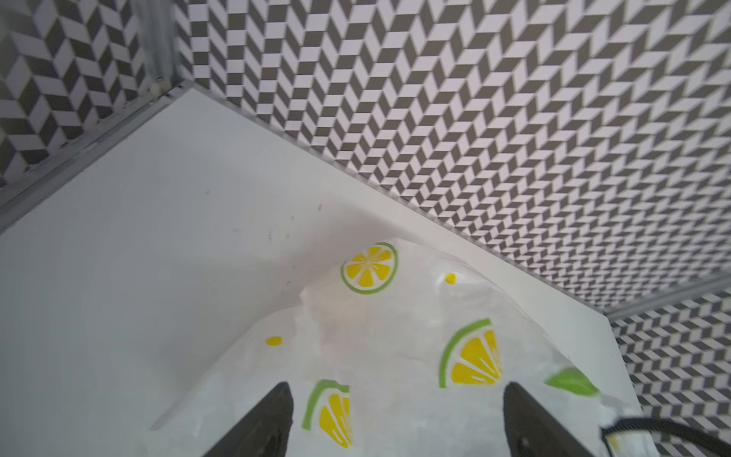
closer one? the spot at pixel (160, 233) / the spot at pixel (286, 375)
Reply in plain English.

The spot at pixel (286, 375) is nearer.

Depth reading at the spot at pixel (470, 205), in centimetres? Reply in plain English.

Looks like 54.7 centimeters.

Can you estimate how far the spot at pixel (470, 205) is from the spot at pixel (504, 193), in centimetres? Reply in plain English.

Estimated: 6.7 centimeters.

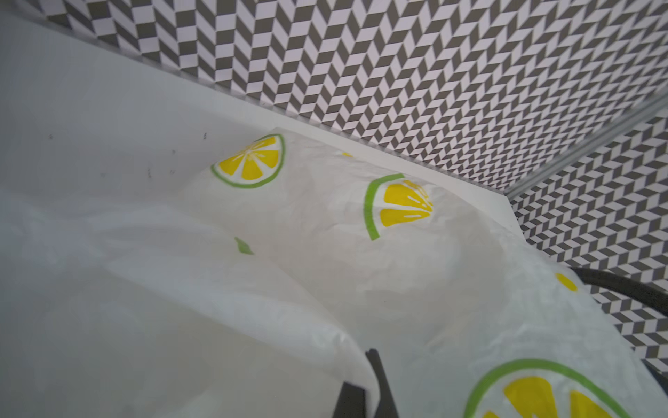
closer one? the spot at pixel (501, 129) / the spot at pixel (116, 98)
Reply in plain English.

The spot at pixel (116, 98) is nearer.

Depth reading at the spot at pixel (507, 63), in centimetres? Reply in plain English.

Looks like 45.5 centimeters.

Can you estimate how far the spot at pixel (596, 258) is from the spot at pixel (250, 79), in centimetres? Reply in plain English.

Estimated: 91.7 centimeters.

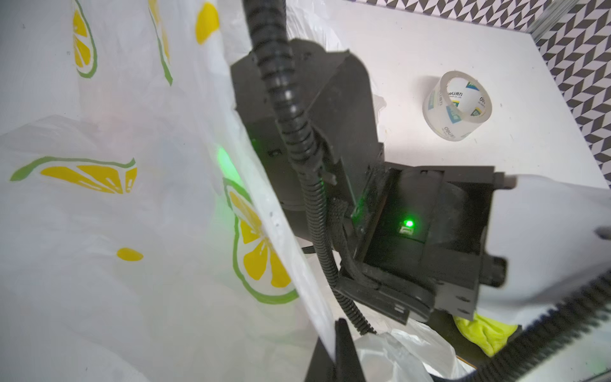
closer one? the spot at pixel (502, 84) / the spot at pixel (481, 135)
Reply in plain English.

The spot at pixel (481, 135) is nearer.

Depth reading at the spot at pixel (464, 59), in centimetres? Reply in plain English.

Looks like 49.8 centimeters.

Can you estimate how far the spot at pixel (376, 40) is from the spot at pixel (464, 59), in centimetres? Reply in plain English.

Estimated: 22.2 centimeters.

